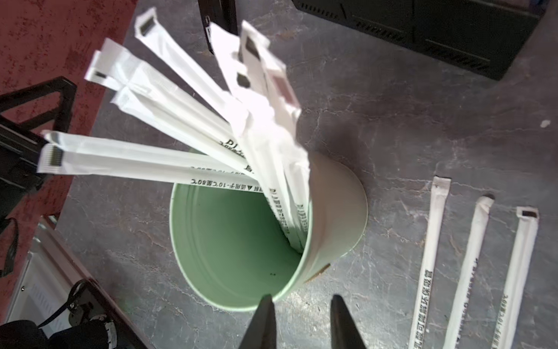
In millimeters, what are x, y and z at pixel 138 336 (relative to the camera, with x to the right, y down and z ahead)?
(-207, 224, 408)

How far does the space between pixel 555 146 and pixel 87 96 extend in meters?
0.742

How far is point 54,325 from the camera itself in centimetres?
51.0

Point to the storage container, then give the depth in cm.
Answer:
[221, 243], 20.3 cm

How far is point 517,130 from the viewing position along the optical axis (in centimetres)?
20.5

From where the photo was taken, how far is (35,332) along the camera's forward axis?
1.164ft

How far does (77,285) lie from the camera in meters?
0.486

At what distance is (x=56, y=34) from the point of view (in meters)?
0.495

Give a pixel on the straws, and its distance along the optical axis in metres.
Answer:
(123, 159), 0.154 metres

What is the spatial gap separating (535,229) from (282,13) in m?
0.357

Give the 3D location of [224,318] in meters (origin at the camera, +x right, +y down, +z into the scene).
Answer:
(-0.068, 0.170, 0.337)

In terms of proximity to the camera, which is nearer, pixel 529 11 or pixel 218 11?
pixel 529 11

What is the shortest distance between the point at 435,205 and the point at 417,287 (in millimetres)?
75

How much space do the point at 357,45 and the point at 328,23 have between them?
0.052 meters

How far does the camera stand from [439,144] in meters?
0.234

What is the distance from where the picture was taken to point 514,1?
0.168 meters

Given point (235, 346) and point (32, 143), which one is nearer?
point (32, 143)

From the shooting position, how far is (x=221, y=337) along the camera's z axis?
0.336 metres

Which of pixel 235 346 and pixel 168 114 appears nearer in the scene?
pixel 168 114
